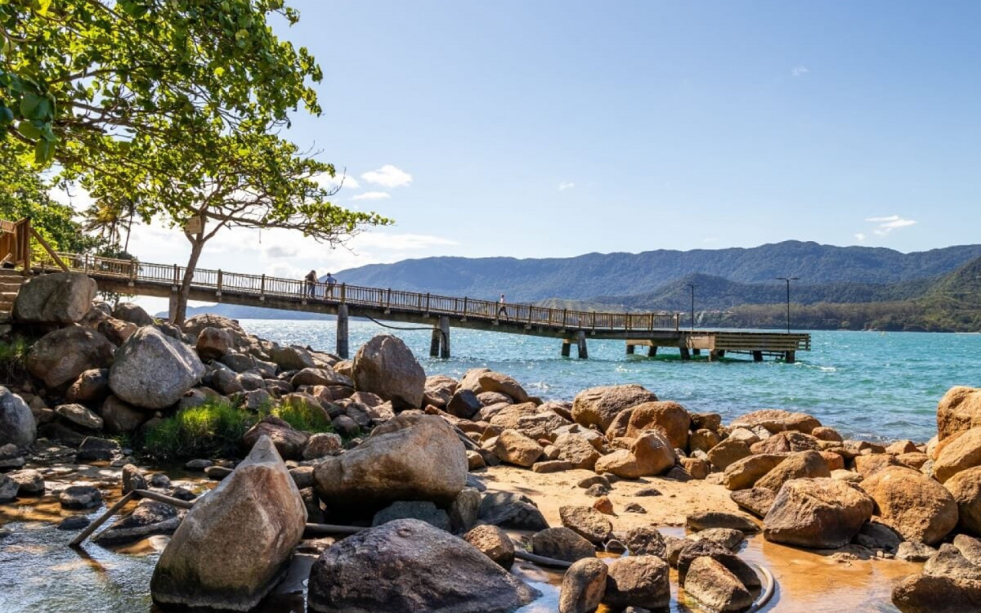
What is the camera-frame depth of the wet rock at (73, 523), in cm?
600.0
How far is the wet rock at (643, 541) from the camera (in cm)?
610.9
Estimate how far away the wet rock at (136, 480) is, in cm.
708.2
